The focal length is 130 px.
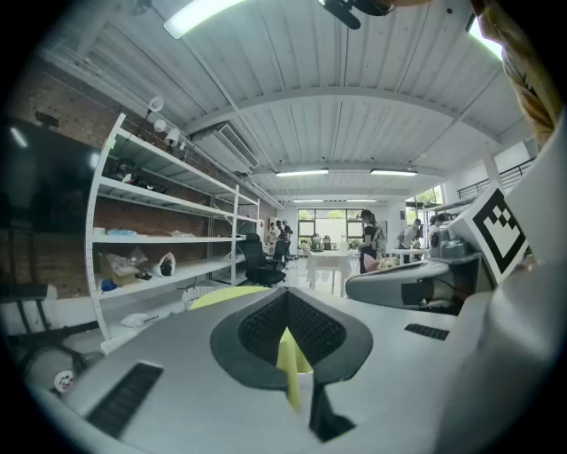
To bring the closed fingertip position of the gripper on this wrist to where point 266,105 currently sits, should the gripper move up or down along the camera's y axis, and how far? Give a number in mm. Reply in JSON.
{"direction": "up", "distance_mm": 1564}

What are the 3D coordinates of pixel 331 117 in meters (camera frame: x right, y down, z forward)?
(0.755, -1.689, 1.732)

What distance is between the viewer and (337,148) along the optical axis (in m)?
2.53

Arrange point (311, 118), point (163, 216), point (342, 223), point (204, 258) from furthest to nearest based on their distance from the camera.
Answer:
1. point (342, 223)
2. point (204, 258)
3. point (311, 118)
4. point (163, 216)

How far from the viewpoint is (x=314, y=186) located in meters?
4.99

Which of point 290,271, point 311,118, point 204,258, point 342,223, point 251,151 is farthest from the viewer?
point 342,223

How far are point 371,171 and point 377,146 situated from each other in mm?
581

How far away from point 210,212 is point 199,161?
1.14m

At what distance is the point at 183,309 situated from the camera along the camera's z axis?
3.976 feet

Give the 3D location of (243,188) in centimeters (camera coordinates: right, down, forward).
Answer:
(-123.1, -106.9, 387.0)

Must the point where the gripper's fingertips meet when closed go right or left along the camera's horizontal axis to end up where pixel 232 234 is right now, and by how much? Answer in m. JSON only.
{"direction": "left", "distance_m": 0.928}

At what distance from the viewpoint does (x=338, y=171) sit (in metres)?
3.10

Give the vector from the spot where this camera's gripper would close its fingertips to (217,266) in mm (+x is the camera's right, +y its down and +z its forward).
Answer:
(-1039, 607, 1791)

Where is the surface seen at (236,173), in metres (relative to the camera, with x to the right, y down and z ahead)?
(-1.247, -1.315, 3.257)

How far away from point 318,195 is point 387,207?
4119 millimetres

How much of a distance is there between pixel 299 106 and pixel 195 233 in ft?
8.80

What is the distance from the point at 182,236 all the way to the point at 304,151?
277.1 centimetres

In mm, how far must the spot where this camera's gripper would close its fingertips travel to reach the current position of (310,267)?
2287

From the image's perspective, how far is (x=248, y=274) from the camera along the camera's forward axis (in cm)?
202.9

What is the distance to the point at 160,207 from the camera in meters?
1.47

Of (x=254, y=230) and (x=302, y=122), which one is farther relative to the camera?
(x=254, y=230)

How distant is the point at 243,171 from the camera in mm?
3014

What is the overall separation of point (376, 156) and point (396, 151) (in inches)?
19.15

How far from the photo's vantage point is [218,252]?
9.130 feet

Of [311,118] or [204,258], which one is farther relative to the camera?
[204,258]

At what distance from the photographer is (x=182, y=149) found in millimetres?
1190

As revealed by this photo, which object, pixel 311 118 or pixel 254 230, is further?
pixel 254 230
